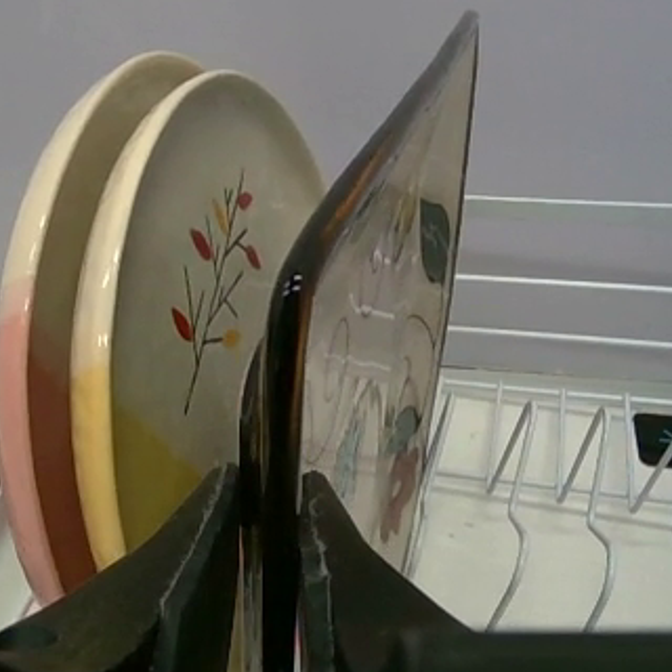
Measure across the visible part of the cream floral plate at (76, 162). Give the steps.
Actual span: about 13.3 cm
Opposite edges: (20, 558), (123, 67)
Span in pixels = sqrt((123 - 20)^2 + (558 - 67)^2) = 502 px
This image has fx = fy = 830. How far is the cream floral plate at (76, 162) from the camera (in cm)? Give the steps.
Distance from the camera = focal length * actual span / span in pixels = 830 * 13.3 / 502 = 22.0 cm
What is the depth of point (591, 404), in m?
0.413
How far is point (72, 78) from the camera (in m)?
0.384
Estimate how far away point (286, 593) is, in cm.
12.2
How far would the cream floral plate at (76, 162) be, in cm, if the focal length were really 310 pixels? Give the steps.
Distance from the camera = focal length * actual span / span in pixels = 310 * 13.3 / 502 = 8.2 cm
